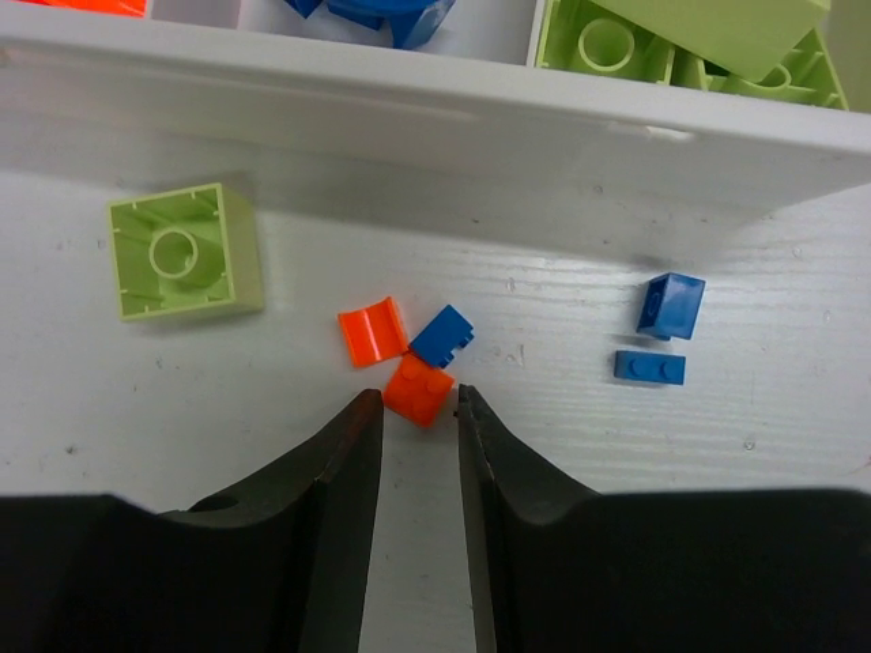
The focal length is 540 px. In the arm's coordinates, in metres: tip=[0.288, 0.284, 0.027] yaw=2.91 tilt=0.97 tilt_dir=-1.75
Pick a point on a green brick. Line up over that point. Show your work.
Green brick: at (183, 244)
Spot straight below the gripper: (420, 399)
Gap right in the picture ~ -0.060 m
Gap up in the picture ~ 0.042 m
Picture right, in the arm's axes = (cos(yaw), sin(yaw)) = (cos(2.91), sin(2.91)) = (-0.973, 0.230)
Picture up, in the arm's axes = (-sin(yaw), cos(yaw)) = (-0.230, -0.973)
Move = gap right * picture right + gap up * picture up = -0.060 * (-0.973, 0.230) + 0.042 * (-0.230, -0.973) = (0.049, -0.055) m
Goal = tip + move = (0.288, 0.284) + (0.049, -0.055) = (0.337, 0.229) m
Length of the move = sqrt(0.049**2 + (-0.055)**2) = 0.074 m
Already lined up (within 0.02 m)? 0.074 >= 0.02, so no
